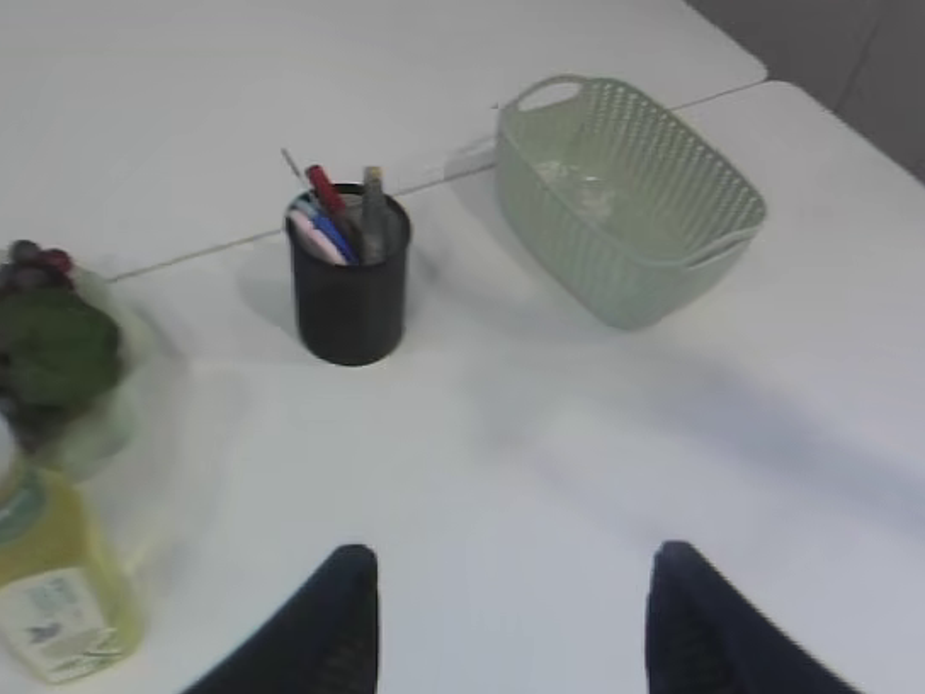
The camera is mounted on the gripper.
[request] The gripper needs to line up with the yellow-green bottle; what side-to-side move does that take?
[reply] 20.4 cm to the left
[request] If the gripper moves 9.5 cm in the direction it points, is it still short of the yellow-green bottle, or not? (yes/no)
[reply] yes
